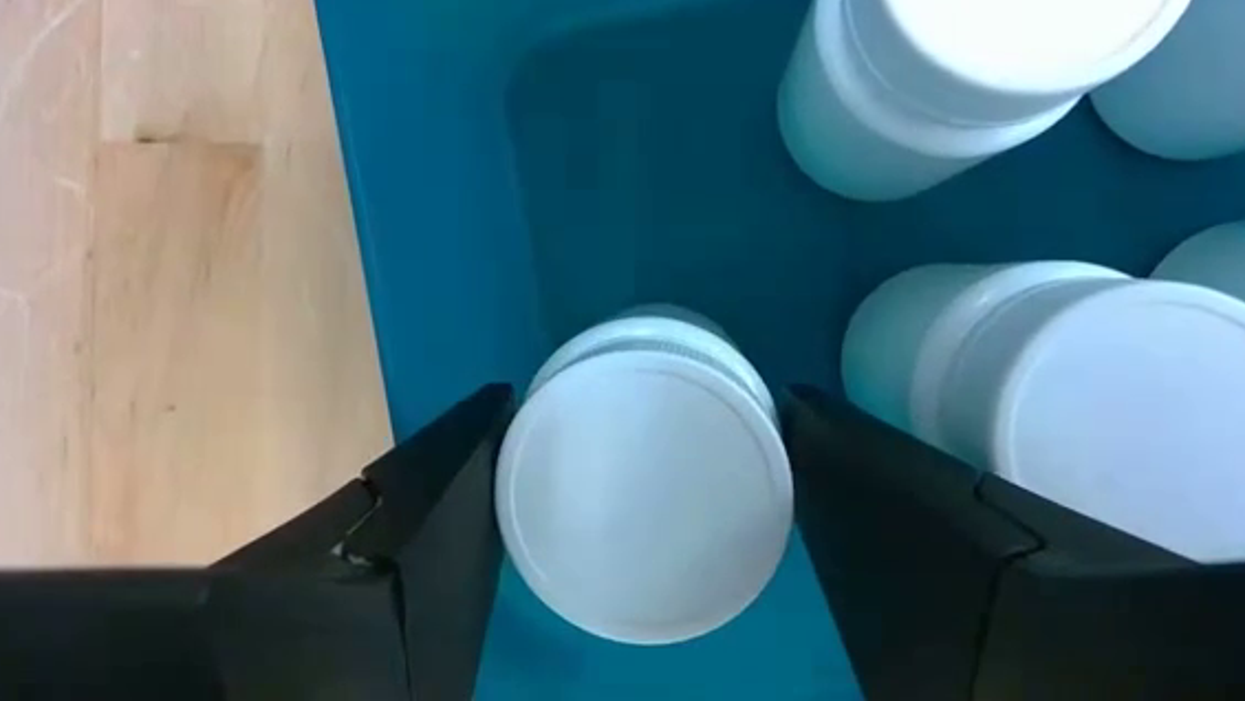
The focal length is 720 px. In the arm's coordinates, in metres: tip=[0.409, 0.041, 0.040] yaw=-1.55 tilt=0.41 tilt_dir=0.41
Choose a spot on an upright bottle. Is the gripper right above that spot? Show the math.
Upright bottle: at (644, 486)
Spot straight below the gripper: (664, 422)
Error right in the image ≈ -0.001 m
Error up in the image ≈ -0.003 m
Image right, in the arm's axes = (cos(yaw), sin(yaw)) = (cos(-1.55), sin(-1.55)) = (0.021, -1.000)
Image up, in the arm's axes = (-sin(yaw), cos(yaw)) = (1.000, 0.021)
Move = error right × image right + error up × image up = -0.001 × (0.021, -1.000) + (-0.003) × (1.000, 0.021) = (-0.003, 0.001) m
New position = tip + move = (0.409, 0.041) + (-0.003, 0.001) = (0.406, 0.042) m
Length of the move = √((-0.003)² + 0.001²) = 0.003 m
Lined up (within 0.02 m)? 0.003 < 0.02, so yes
